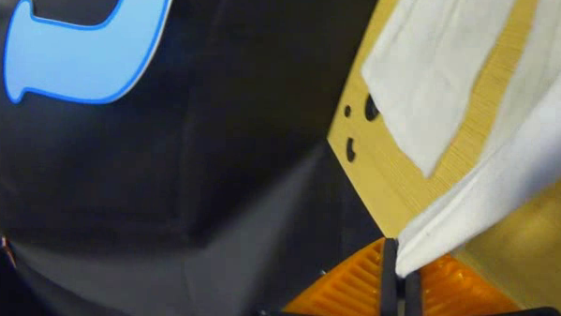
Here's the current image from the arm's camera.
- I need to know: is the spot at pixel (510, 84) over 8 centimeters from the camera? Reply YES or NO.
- YES
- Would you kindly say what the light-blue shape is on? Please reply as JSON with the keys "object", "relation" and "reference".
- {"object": "light-blue shape", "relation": "on", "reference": "black backdrop"}
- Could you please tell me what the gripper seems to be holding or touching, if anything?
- A piece of white fabric
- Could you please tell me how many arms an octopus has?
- An octopus has eight arms.
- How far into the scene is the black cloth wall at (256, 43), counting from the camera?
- The camera is 43.6 centimeters from the black cloth wall at (256, 43).
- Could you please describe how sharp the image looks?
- Somewhat soft and blurry
